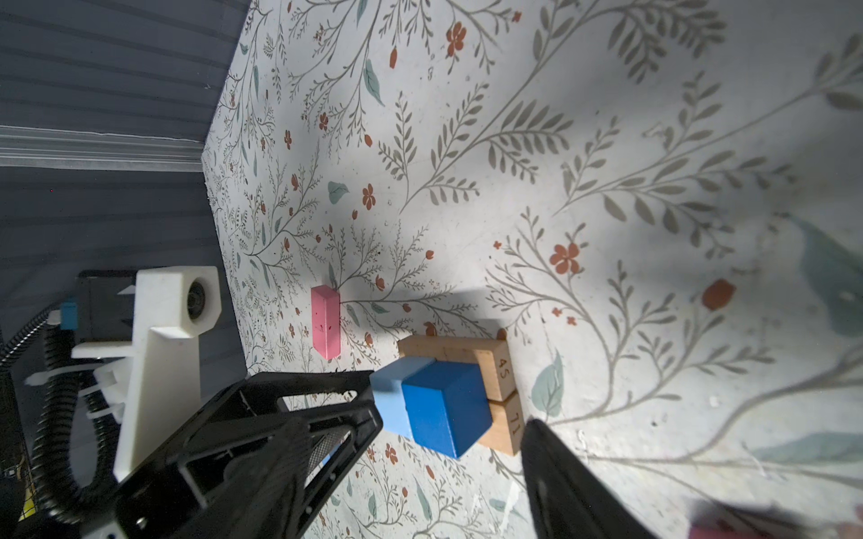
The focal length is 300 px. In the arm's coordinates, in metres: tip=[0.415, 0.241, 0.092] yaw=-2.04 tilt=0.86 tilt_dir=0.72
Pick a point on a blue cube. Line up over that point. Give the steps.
Blue cube: at (445, 391)
Going straight down, the gripper lands at: (532, 351)
Gap right in the picture ≈ -0.020 m
Gap up in the picture ≈ -0.011 m
Picture right, in the arm's axes = (cos(yaw), sin(yaw)) = (cos(-2.04), sin(-2.04)) = (-0.452, -0.892)
Picture up, in the arm's axes = (-sin(yaw), cos(yaw)) = (0.892, -0.452)
Move = gap right × picture right + gap up × picture up = -0.020 × (-0.452, -0.892) + (-0.011) × (0.892, -0.452) = (-0.001, 0.023) m
Target = tip + move = (0.415, 0.241) + (-0.001, 0.023) = (0.414, 0.264) m
Length of the move = √((-0.001)² + 0.023²) = 0.023 m
Already lined up (within 0.02 m)? 0.023 ≥ 0.02, so no
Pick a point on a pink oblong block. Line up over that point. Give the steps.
Pink oblong block: at (325, 296)
Going straight down, the gripper lands at: (532, 351)
Gap right in the picture ≈ -0.187 m
Gap up in the picture ≈ -0.010 m, after correcting for the viewing angle (in raw pixels, the point is above the landing spot)
Picture right, in the arm's axes = (cos(yaw), sin(yaw)) = (cos(-2.04), sin(-2.04)) = (-0.452, -0.892)
Picture up, in the arm's axes = (-sin(yaw), cos(yaw)) = (0.892, -0.452)
Move = gap right × picture right + gap up × picture up = -0.187 × (-0.452, -0.892) + (-0.010) × (0.892, -0.452) = (0.076, 0.171) m
Target = tip + move = (0.415, 0.241) + (0.076, 0.171) = (0.491, 0.412) m
Length of the move = √(0.076² + 0.171²) = 0.187 m
Already lined up (within 0.02 m)? 0.187 ≥ 0.02, so no
